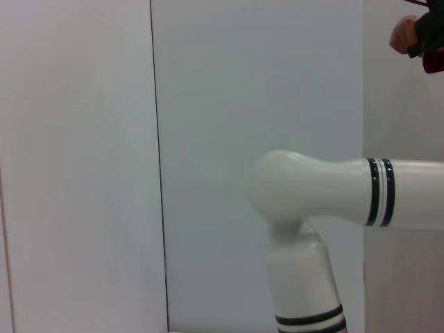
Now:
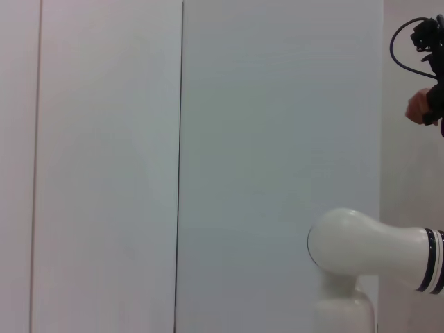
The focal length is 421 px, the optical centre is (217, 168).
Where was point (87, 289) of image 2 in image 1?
[69, 248]
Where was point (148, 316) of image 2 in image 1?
[138, 268]
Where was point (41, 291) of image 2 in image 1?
[18, 253]
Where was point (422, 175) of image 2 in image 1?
[410, 111]
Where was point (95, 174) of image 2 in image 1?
[64, 130]
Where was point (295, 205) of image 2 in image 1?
[279, 149]
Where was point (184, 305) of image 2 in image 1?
[173, 255]
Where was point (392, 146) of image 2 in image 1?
[379, 82]
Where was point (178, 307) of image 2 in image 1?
[168, 258]
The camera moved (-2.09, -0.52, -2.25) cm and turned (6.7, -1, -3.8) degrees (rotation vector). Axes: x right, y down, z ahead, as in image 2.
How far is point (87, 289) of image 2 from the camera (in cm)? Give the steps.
Same point in image 1: (69, 248)
Lens distortion: small
Without the rotation = (69, 248) rotated by (-6.7, 1, 3.8) degrees = (66, 290)
Disparity in x = 66 − 87 = -21 px
Pixels from centre = 66 − 217 = -151 px
Depth = (focal length × move right − pixels from centre × move ahead) / disparity = (421 × (-2.09) − (-151) × (-2.25)) / (-21) = (-879.89 − 339.75) / (-21) = -1219.64 / (-21) = 58.1 cm
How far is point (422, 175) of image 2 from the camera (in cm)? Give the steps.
Same point in image 1: (410, 111)
Lens distortion: small
Without the rotation = (410, 111) rotated by (-6.7, 1, 3.8) degrees = (419, 173)
Disparity in x = 419 − 422 = -3 px, too small to triangulate
Estimated depth ≈ 165.8 cm
